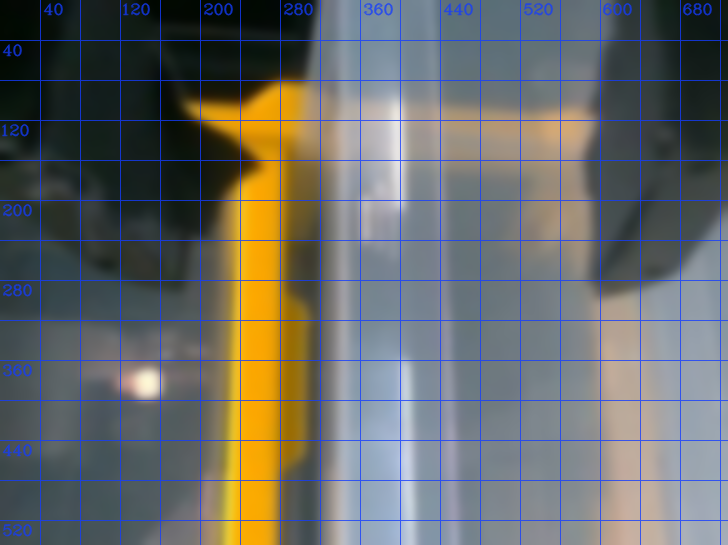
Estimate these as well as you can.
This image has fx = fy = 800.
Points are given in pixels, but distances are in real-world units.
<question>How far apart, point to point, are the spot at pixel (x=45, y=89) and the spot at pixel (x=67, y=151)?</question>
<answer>6 millimeters</answer>
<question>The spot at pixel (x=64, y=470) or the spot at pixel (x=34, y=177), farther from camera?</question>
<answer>the spot at pixel (x=64, y=470)</answer>
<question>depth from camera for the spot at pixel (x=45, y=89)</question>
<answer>75 millimeters</answer>
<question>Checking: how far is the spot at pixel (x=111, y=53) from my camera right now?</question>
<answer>84 millimeters</answer>
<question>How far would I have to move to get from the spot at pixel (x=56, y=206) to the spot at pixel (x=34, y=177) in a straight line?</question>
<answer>7 millimeters</answer>
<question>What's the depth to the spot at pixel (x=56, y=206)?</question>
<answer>84 millimeters</answer>
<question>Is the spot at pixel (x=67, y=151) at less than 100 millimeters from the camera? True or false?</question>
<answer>true</answer>
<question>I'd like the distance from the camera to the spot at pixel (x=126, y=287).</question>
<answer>207 millimeters</answer>
